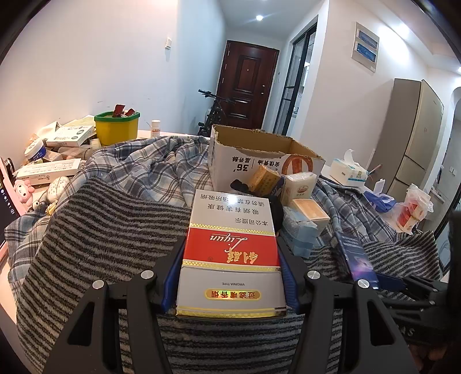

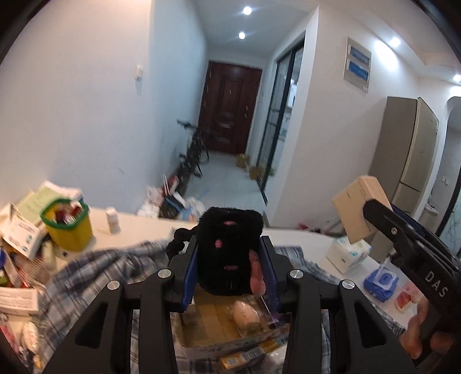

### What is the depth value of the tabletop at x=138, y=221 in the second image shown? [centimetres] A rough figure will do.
46cm

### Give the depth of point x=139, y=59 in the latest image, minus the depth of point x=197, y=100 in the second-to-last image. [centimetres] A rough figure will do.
-150cm

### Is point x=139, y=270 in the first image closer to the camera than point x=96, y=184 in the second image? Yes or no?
yes

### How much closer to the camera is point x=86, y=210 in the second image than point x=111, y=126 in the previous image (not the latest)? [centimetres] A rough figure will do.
7cm

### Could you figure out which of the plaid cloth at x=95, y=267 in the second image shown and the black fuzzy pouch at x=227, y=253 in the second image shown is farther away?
the plaid cloth

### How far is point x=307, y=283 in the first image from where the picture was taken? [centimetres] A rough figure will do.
7cm

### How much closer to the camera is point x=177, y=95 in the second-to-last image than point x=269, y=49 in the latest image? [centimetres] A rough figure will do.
84cm

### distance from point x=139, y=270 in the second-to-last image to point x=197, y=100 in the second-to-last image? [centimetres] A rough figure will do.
265cm

